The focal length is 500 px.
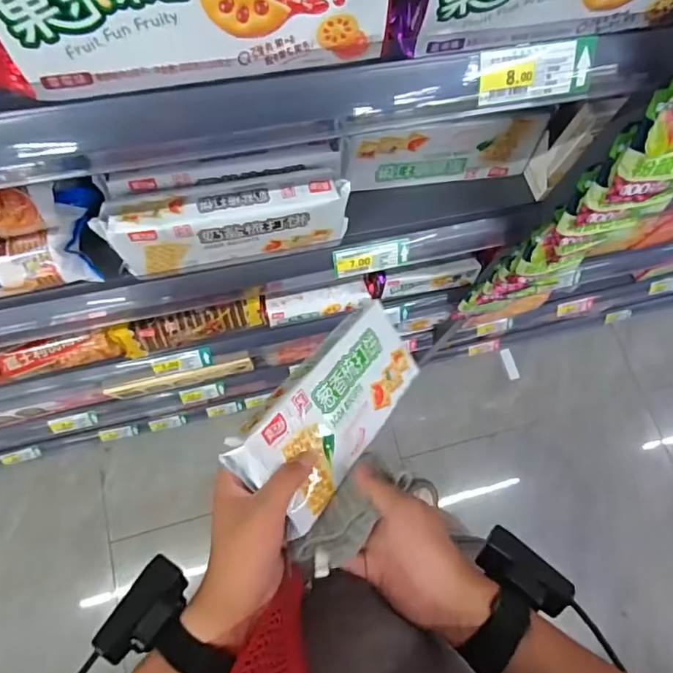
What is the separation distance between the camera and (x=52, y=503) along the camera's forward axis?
1389 mm

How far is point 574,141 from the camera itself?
51.9 centimetres

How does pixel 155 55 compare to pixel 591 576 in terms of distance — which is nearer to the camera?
pixel 155 55

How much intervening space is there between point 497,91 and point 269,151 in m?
0.234

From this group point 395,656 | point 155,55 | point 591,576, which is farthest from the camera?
point 591,576

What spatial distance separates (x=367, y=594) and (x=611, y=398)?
4.120ft

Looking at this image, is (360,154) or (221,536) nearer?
(221,536)

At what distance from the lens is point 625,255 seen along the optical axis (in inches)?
41.54

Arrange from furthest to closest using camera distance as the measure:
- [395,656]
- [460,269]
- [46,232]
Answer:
[460,269]
[46,232]
[395,656]

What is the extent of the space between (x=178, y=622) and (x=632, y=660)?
1.399m

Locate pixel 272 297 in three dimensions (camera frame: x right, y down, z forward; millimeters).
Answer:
(-98, -63, 791)

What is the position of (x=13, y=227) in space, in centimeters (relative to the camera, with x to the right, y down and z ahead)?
(-30.5, -10.5, 48.6)

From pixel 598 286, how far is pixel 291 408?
960 mm

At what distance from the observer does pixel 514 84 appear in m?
0.357

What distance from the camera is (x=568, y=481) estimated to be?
1393 mm

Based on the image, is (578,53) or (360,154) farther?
(360,154)

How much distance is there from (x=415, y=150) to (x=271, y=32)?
0.285 meters

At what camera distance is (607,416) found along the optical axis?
1418 millimetres

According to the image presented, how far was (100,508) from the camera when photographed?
138.5 centimetres

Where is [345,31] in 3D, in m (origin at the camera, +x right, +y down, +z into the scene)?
(0.007, -0.191, 0.306)

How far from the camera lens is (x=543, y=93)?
36.5 centimetres

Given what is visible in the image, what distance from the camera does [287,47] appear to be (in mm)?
309

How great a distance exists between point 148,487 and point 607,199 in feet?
4.316
